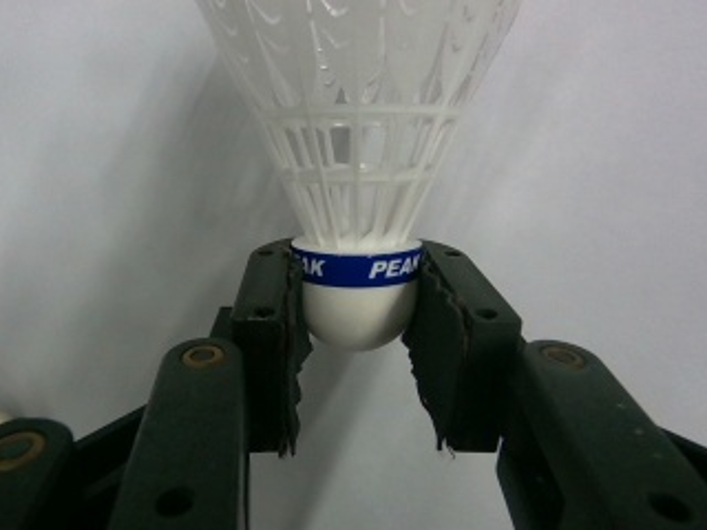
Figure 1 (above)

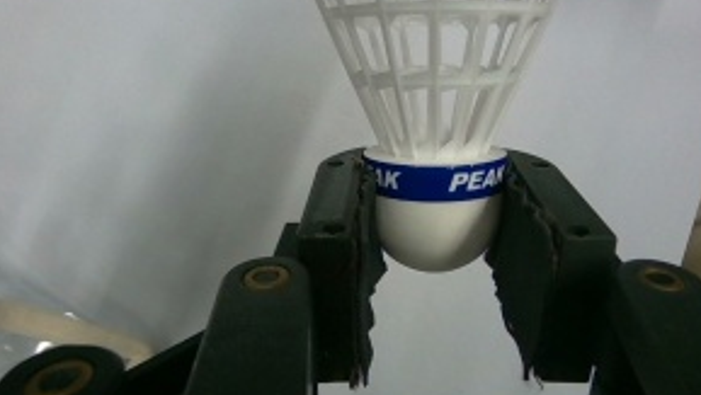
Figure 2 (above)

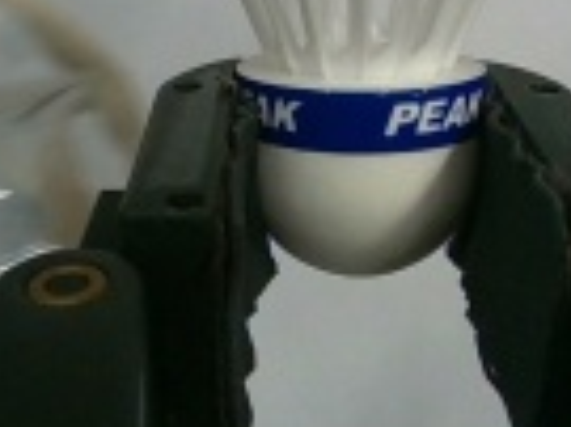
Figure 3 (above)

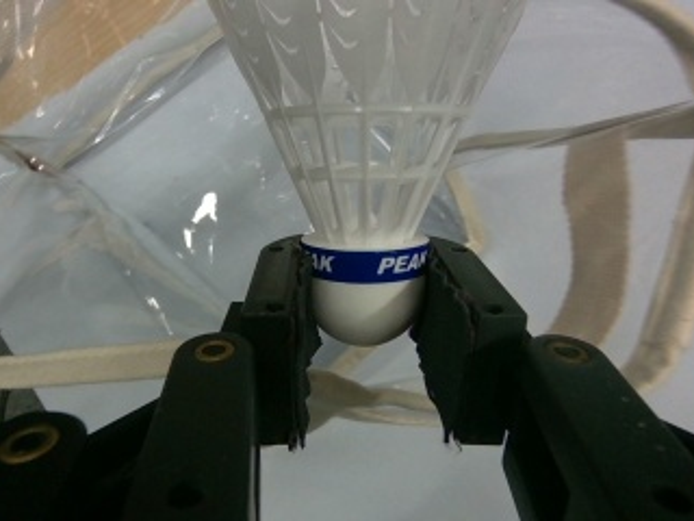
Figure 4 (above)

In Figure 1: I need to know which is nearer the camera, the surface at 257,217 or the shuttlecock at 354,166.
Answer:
the shuttlecock at 354,166
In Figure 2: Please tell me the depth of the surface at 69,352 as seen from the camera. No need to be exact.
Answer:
6 centimeters
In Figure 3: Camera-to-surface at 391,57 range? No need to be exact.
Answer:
9 centimeters
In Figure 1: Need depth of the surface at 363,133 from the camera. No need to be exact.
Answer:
8 centimeters
